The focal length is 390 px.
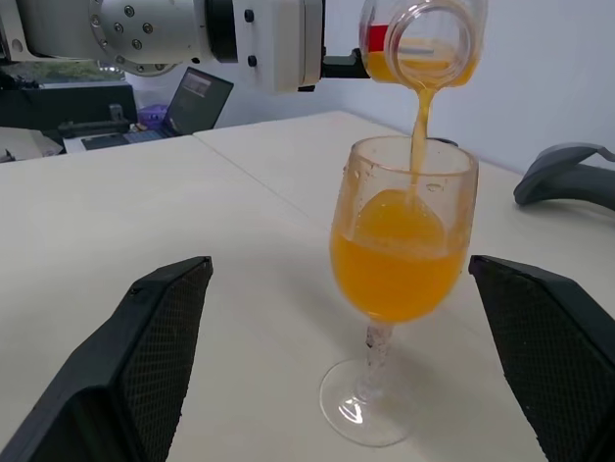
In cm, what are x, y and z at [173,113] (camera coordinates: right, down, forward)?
(-41.2, -36.0, 116.5)

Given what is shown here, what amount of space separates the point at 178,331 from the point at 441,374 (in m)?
0.255

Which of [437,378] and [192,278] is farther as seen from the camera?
[437,378]

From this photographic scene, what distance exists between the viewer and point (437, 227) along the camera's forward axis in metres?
0.168

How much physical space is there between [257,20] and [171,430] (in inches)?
7.05

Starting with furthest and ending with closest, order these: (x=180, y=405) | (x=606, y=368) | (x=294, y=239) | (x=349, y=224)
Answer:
(x=294, y=239)
(x=349, y=224)
(x=180, y=405)
(x=606, y=368)

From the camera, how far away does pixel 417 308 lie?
0.616 feet

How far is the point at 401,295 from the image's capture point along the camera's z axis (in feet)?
0.596

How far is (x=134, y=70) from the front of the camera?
24.7 cm

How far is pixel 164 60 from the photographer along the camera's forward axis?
0.791 ft

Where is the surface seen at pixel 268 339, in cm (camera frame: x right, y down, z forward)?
(-3.1, 8.6, 30.1)

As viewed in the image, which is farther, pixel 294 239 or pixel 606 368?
pixel 294 239

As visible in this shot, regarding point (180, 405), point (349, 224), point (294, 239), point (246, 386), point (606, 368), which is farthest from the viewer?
point (294, 239)

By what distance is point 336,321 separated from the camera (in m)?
0.323

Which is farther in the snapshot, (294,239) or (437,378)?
(294,239)

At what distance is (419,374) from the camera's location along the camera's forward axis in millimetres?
282

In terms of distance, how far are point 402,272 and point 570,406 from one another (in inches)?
4.28

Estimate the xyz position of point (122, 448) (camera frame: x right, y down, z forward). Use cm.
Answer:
(-2.9, 3.4, 5.9)

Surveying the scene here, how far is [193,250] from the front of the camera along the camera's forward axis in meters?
0.401

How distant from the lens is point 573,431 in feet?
0.215

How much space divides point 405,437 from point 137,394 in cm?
22.5

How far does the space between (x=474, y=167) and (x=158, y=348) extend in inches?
6.02

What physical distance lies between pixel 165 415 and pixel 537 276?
0.079m
